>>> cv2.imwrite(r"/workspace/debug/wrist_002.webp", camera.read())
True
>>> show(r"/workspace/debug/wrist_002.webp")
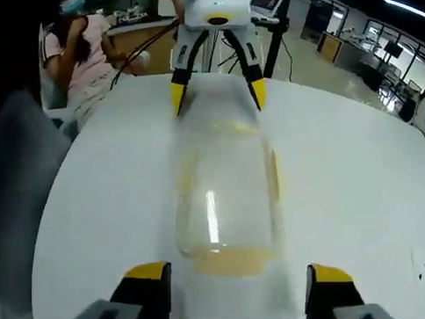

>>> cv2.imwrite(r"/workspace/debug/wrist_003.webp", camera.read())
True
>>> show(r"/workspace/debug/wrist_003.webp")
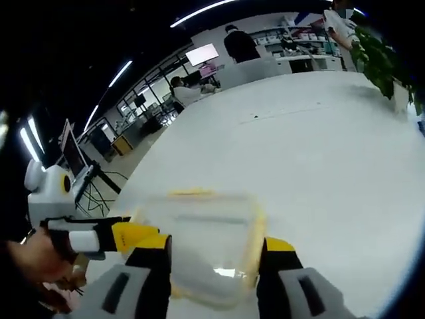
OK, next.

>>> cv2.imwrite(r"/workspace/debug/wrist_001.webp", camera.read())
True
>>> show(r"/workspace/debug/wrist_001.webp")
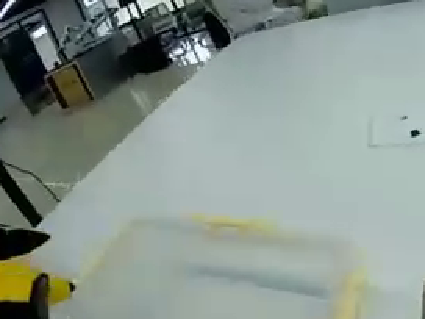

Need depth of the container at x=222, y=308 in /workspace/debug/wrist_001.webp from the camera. It's about 23.9cm away.
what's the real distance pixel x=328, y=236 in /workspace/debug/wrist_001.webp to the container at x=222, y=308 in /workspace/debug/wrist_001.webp roughly 10.3cm
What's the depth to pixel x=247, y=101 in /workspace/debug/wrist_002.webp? Approximately 34.2cm.
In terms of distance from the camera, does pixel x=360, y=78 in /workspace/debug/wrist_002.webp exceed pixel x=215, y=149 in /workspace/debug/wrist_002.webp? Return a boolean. true
